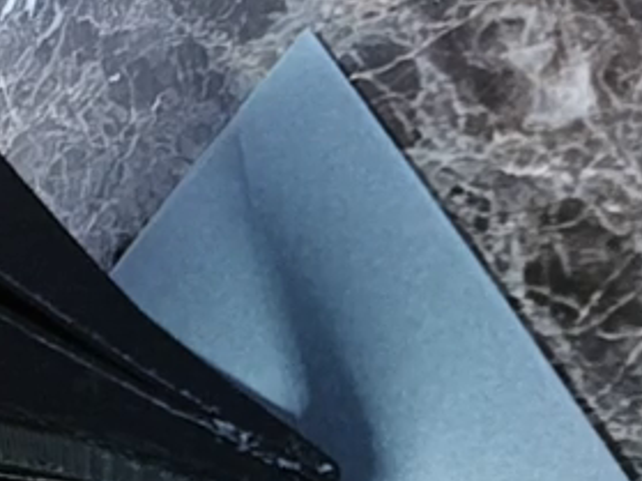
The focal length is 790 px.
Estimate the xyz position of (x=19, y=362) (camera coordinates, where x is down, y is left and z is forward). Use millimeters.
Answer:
(13, 32, 80)

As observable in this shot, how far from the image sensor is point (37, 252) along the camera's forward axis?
3.44 inches

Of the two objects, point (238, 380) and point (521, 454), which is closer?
point (521, 454)

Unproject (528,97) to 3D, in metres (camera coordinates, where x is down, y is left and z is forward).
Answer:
(-0.018, -0.026, 0.096)

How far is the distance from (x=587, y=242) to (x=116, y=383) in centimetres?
5.6

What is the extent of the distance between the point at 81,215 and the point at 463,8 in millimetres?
91

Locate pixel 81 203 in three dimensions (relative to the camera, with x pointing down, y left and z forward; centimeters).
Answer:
(-0.8, 4.9, 15.8)

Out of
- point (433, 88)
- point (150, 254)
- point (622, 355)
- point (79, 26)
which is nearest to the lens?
point (622, 355)

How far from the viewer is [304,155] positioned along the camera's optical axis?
0.388 feet

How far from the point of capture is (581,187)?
0.090m

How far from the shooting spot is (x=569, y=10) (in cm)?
9.4

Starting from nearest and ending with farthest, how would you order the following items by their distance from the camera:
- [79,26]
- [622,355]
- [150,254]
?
1. [622,355]
2. [150,254]
3. [79,26]

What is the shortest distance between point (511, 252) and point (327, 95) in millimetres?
39

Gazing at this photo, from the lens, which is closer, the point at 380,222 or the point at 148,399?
the point at 148,399

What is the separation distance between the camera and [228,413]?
0.092 metres

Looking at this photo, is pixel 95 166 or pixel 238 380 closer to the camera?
pixel 238 380

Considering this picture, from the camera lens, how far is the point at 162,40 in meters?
0.147

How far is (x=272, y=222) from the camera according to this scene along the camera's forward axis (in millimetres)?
121

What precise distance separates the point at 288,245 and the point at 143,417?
1.59 inches

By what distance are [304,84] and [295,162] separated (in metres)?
0.012

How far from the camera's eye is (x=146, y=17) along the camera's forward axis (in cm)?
15.2

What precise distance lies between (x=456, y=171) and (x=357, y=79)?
0.076 feet

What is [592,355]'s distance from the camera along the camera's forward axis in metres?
0.087
